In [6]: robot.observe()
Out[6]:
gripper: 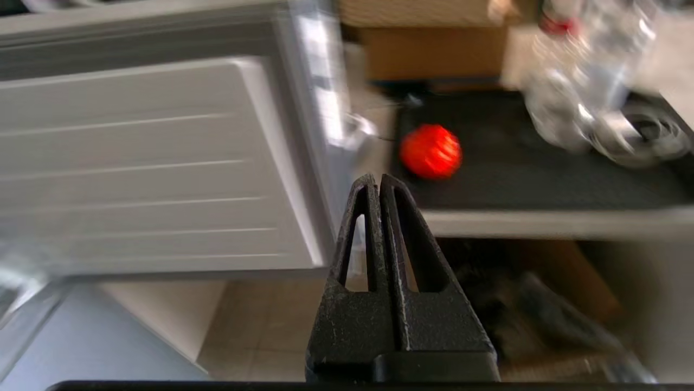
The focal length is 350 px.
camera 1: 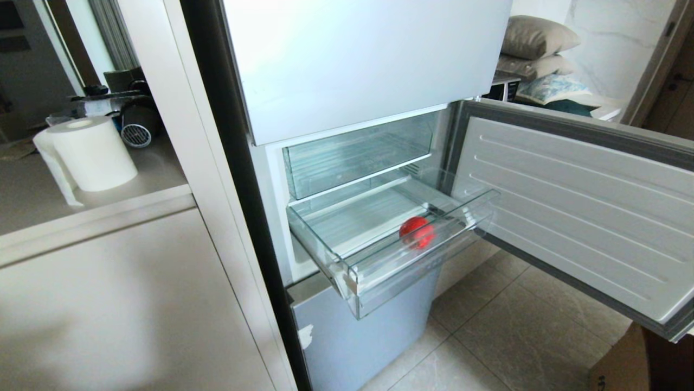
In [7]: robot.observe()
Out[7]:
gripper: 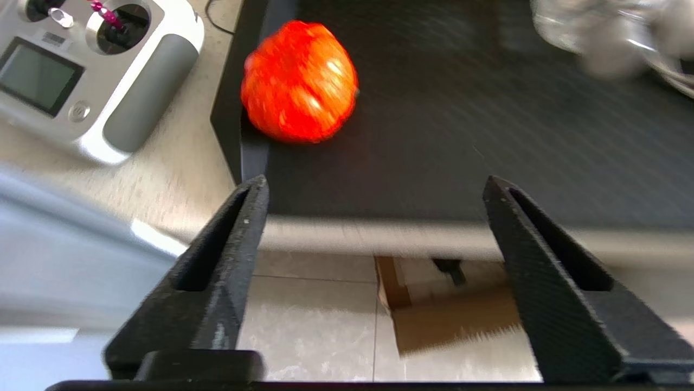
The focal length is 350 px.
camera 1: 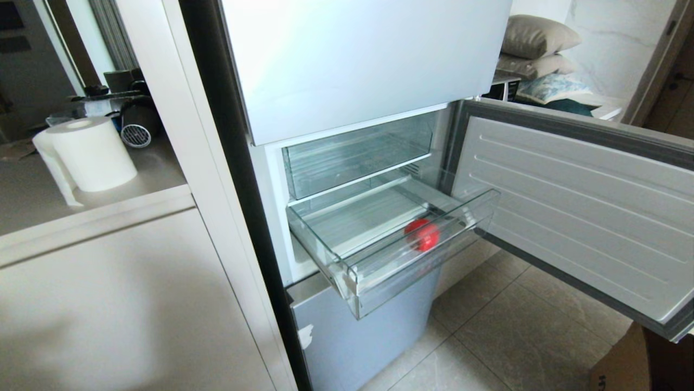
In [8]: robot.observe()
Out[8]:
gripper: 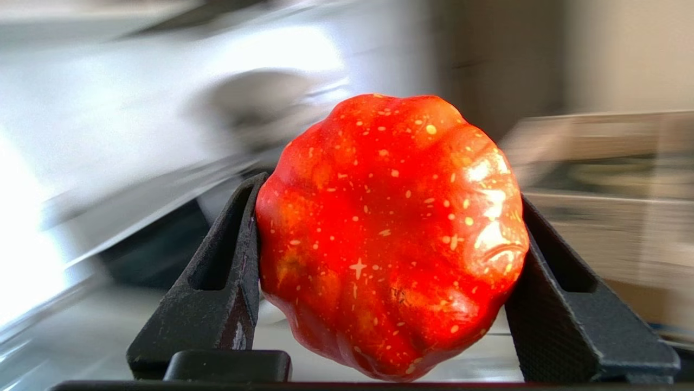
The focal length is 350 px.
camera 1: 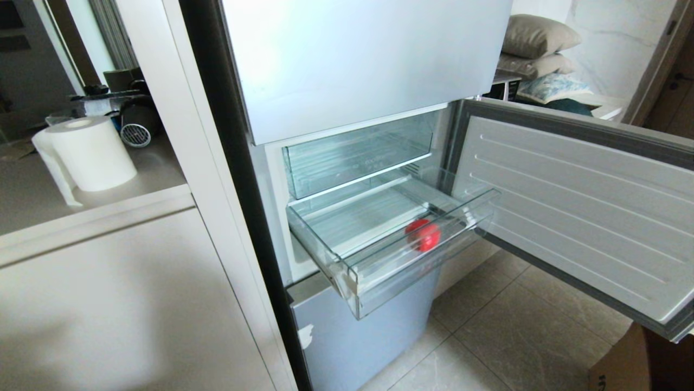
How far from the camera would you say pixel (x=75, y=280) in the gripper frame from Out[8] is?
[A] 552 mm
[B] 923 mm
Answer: [A]
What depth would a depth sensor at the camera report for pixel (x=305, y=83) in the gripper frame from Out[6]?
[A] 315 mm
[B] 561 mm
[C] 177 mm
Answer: [A]
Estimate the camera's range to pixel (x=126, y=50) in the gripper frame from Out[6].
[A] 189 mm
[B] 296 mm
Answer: [B]
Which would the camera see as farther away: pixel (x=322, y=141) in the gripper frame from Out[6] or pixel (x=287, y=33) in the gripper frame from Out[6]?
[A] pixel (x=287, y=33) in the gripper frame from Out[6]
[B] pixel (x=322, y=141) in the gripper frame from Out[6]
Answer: [B]
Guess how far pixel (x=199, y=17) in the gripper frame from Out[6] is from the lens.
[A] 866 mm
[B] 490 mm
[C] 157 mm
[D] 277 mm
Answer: [D]
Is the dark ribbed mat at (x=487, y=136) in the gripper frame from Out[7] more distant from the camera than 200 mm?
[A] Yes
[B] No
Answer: [A]
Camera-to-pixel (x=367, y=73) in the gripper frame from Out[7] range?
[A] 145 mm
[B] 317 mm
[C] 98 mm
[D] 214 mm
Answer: [B]
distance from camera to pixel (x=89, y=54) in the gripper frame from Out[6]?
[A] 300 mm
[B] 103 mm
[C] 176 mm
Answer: [A]
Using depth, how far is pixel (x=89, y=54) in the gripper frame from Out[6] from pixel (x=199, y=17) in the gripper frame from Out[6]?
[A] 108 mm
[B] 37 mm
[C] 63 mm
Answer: [A]
